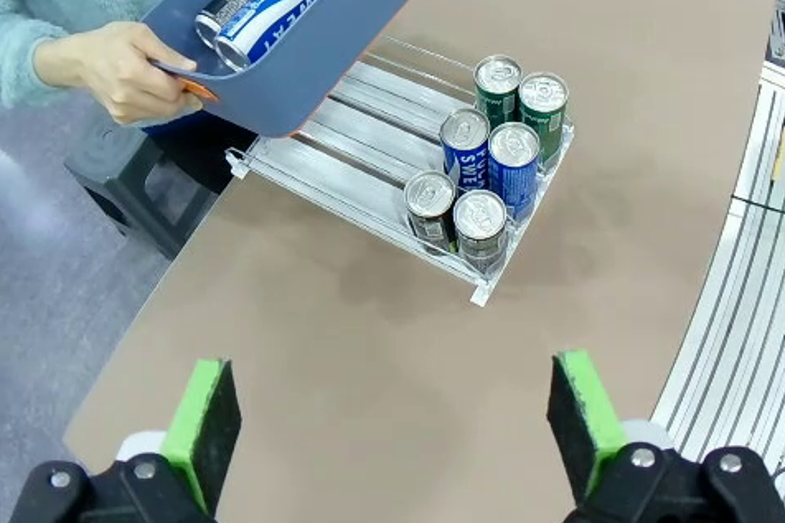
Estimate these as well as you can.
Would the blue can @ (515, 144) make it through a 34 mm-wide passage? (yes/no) No
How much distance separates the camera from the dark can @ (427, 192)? 588 mm
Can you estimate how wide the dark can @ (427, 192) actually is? 44 mm
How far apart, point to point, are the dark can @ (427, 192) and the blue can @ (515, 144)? 99 mm
